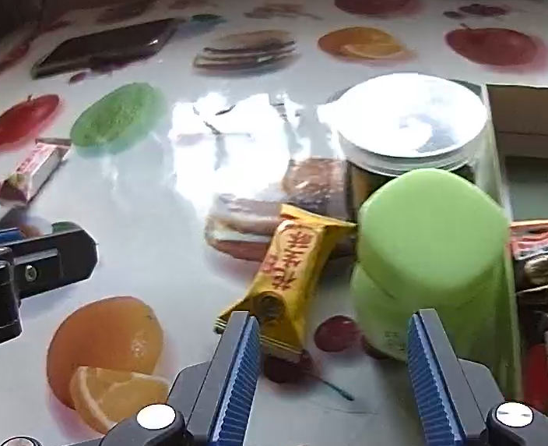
Straight-line distance, the surface at <381, 394> to the surface at <59, 111>?
A. 7.3 inches B. 14.5 inches C. 5.1 inches D. 10.3 inches

B. 14.5 inches

Compute the norm of the vector from the surface at <441, 412> to the surface at <310, 144>.
A. 2.2 inches B. 3.6 inches C. 9.3 inches D. 5.8 inches

C. 9.3 inches

What's the distance from my viewpoint to the surface at <381, 394>?
A. 4.4 inches B. 2.7 inches C. 7.1 inches D. 1.6 inches

C. 7.1 inches

What's the length of the vector from the surface at <1, 271> to the surface at <1, 194>?
A. 4.8 inches B. 2.4 inches C. 1.2 inches D. 9.7 inches

D. 9.7 inches

What's the range from the camera to the surface at <534, 40>?
A. 25.5 inches B. 14.2 inches C. 45.8 inches

B. 14.2 inches

